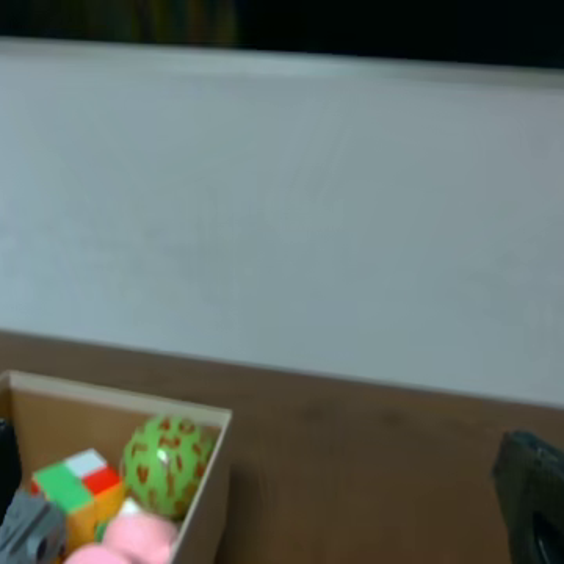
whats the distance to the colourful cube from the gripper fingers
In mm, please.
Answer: About 307 millimeters.
